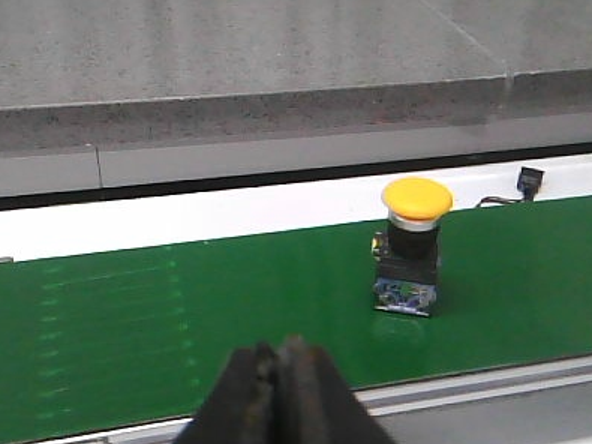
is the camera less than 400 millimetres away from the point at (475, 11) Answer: no
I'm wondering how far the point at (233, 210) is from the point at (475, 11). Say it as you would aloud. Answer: three hundred eighty-seven millimetres
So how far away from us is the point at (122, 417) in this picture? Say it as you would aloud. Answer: three hundred fifty-nine millimetres
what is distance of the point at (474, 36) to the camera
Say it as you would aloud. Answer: seven hundred fifty-eight millimetres
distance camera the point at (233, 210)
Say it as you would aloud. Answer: six hundred forty-six millimetres
